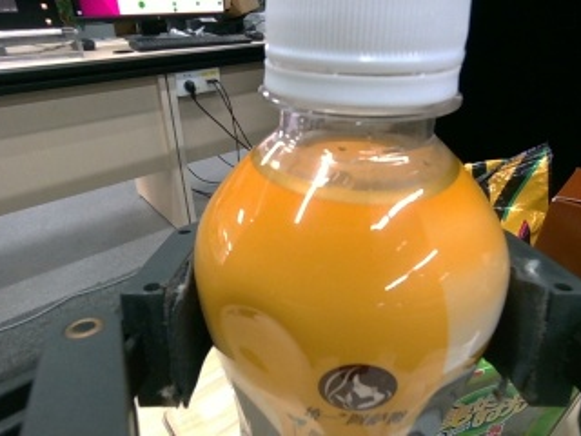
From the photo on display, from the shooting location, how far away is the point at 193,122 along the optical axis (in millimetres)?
1461

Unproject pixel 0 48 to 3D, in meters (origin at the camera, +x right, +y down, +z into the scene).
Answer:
(-0.939, -0.552, 1.308)

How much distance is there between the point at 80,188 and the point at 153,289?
1.423 metres

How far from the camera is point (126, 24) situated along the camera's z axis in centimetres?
157.5

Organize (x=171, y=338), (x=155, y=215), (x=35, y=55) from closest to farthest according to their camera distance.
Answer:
(x=171, y=338), (x=35, y=55), (x=155, y=215)

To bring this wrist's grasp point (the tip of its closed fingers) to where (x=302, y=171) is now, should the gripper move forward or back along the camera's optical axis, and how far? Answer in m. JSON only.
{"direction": "back", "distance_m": 0.047}

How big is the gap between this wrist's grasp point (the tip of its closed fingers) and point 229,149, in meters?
1.538

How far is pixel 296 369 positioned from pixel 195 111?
147.8 cm

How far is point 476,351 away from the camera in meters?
0.068

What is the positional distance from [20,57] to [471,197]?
4.948 feet

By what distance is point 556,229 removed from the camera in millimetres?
201

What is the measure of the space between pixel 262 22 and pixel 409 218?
1834 millimetres

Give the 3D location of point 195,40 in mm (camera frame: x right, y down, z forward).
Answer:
(-341, -637, 1429)

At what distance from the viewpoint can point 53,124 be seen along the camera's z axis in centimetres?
120.0

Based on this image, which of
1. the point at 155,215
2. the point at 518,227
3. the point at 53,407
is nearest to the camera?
the point at 53,407

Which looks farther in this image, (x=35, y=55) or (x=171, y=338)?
(x=35, y=55)

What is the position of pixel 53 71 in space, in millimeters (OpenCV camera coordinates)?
(-440, -272, 746)

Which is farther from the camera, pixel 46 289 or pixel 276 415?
pixel 46 289

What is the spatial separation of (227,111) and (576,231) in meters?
1.419

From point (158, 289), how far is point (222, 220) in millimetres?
17

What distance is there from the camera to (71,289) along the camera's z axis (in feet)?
4.636

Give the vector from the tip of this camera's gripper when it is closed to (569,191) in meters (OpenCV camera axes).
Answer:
(0.132, -0.021, 0.086)

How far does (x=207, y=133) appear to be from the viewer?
151.3cm

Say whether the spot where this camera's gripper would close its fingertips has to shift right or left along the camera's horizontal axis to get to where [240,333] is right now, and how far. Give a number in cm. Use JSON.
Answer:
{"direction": "left", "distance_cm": 2.2}

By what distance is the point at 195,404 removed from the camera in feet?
1.043

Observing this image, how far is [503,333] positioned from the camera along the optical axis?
0.081 meters
